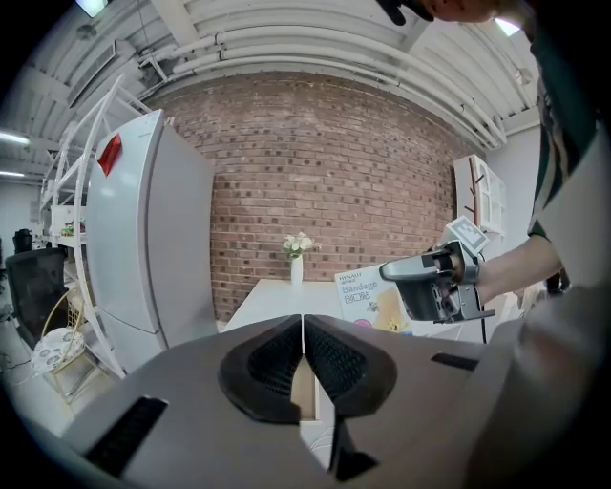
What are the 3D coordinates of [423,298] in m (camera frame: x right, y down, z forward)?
(0.188, 0.083, 0.181)

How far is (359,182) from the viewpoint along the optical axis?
3.157 ft

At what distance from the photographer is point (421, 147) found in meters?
0.974

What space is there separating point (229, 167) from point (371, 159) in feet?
3.447

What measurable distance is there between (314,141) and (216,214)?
86.6cm

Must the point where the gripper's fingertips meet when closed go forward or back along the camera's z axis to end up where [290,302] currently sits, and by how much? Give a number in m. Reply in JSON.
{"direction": "forward", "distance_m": 0.580}

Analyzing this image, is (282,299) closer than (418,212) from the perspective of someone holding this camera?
Yes

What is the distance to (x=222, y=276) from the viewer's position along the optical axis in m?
0.954

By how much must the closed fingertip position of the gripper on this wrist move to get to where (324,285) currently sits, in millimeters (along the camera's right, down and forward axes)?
(133, 213, 835)

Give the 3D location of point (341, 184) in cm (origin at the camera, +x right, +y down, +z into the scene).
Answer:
(26.8, -42.7, 95.4)

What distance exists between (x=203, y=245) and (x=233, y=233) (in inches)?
8.40

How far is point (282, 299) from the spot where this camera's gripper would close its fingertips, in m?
0.653

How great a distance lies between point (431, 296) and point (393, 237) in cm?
99.9

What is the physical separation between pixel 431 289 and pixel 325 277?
850 mm

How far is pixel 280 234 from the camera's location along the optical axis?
0.956m

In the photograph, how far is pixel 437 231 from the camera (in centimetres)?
106.1

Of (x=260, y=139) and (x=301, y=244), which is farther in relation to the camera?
(x=260, y=139)

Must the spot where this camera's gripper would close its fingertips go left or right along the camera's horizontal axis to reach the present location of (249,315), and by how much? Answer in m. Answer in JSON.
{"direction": "left", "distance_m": 0.226}

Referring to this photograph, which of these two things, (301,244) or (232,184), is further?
(232,184)

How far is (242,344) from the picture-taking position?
0.206ft

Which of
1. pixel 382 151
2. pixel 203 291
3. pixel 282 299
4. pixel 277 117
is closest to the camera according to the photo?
pixel 282 299

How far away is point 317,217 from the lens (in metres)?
0.964

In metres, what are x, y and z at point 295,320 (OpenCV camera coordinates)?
(-0.006, 0.055, 0.099)

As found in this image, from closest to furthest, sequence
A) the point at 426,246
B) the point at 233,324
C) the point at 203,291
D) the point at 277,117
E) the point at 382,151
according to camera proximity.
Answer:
1. the point at 233,324
2. the point at 203,291
3. the point at 277,117
4. the point at 382,151
5. the point at 426,246

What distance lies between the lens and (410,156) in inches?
38.29

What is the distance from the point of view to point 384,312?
0.543ft

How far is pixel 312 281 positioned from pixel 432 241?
116.0cm
